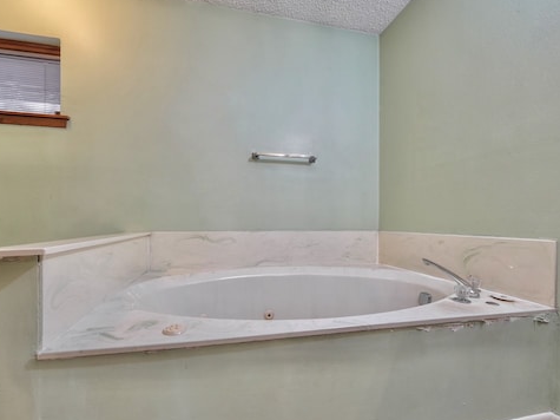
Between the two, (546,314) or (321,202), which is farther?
(321,202)

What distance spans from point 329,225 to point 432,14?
1267 millimetres

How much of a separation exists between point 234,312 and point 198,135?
104 cm

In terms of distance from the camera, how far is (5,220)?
4.21ft

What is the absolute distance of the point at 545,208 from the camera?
3.23 feet

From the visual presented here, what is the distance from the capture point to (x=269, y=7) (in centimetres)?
165

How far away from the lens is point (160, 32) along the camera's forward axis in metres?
1.55

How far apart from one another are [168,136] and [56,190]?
67cm

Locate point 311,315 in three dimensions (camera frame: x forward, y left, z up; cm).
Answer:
(142, -17, -59)

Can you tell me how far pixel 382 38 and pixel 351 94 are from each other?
0.43m

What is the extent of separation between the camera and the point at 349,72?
1.83 metres

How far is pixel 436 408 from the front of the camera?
774 millimetres

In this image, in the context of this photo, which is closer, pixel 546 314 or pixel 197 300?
pixel 546 314

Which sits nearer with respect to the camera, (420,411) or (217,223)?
(420,411)

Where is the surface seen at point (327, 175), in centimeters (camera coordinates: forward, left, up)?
(177, -30, 22)

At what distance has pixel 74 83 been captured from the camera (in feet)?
4.62

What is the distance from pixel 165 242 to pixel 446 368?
4.58 feet

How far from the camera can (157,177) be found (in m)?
1.50

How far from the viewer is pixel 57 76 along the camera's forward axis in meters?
1.47

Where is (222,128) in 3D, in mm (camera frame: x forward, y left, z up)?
(1606, 361, 493)

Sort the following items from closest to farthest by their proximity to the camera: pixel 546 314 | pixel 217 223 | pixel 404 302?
pixel 546 314 < pixel 404 302 < pixel 217 223

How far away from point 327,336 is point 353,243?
1.15 metres

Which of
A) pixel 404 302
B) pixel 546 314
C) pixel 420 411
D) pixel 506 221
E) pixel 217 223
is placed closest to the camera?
pixel 420 411
